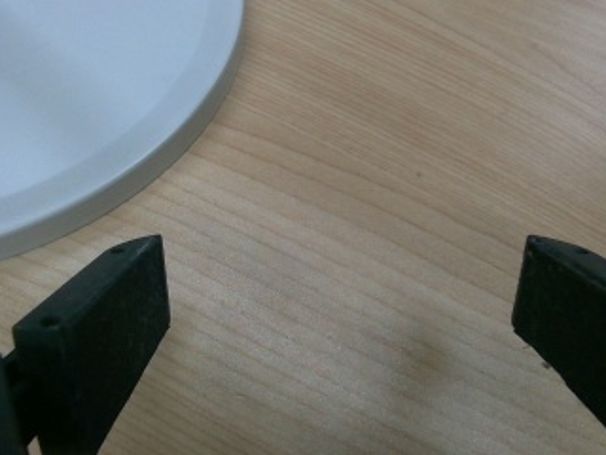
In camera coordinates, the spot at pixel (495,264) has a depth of 0.129 metres.
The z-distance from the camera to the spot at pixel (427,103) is 0.153 metres.
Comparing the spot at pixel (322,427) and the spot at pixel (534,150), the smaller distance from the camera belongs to the spot at pixel (322,427).
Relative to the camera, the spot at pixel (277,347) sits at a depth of 0.113 metres.
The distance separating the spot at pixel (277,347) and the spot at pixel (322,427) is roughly 0.023 metres.
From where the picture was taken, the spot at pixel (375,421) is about 0.108 metres away.
